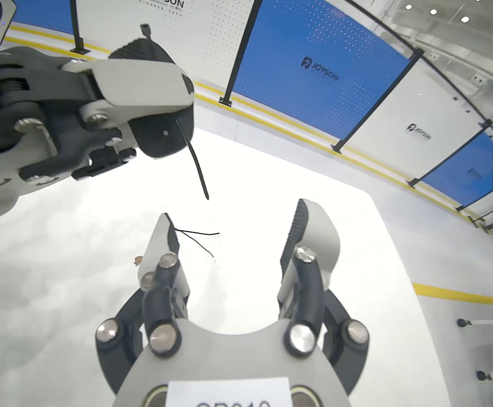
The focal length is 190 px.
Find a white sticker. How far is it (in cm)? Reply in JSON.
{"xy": [272, 392], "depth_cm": 4.9}
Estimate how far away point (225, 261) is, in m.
0.289
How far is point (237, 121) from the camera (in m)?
1.874
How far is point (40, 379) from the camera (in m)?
0.156
